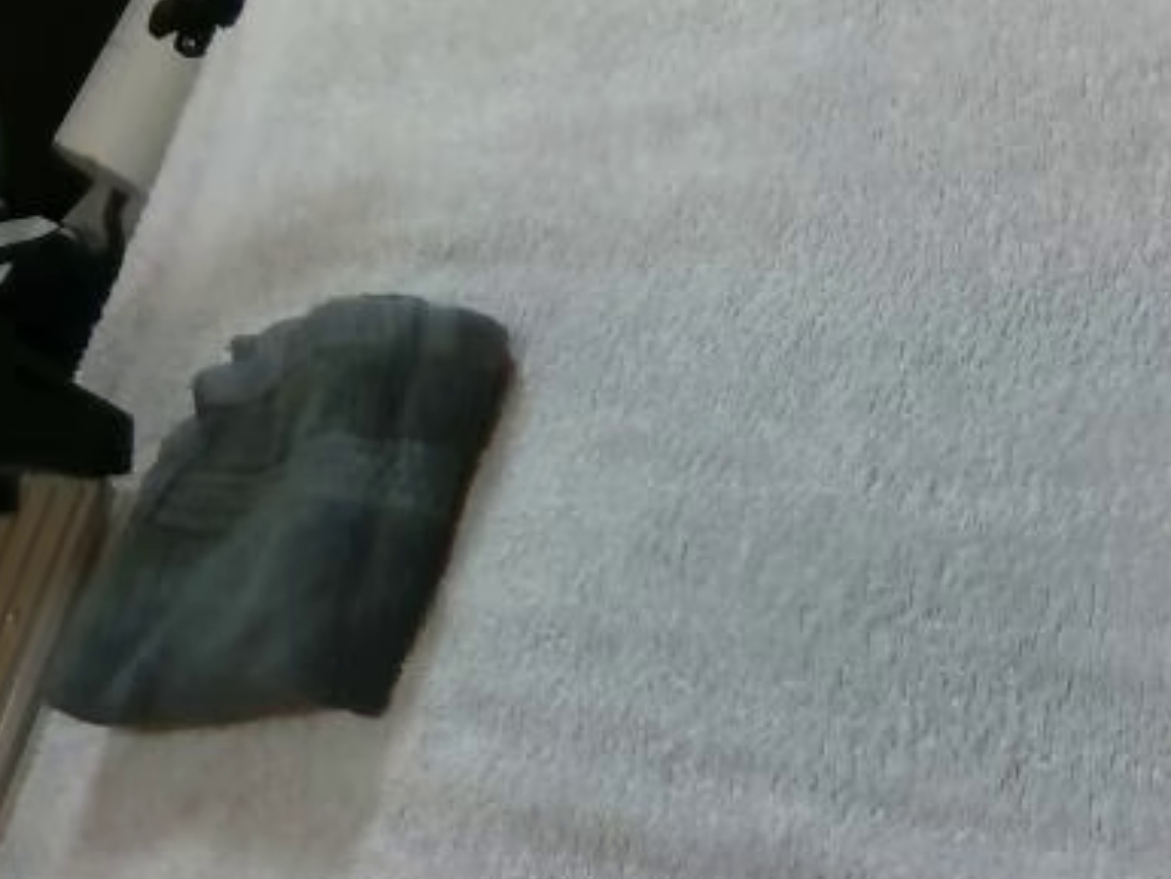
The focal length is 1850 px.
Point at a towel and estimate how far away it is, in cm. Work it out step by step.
Position in the image: (272, 576)
Endpoints: (204, 722), (379, 295)
Size in the image = √((379 − 204)² + (722 − 295)²) = 461 px
Real size ≈ 15.7 cm
Distance = focal length × real size ÷ size in the image = 1850 × 15.7 ÷ 461 = 63.0 cm
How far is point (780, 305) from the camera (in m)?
0.57
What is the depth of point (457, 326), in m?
0.62
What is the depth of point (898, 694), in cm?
49.6
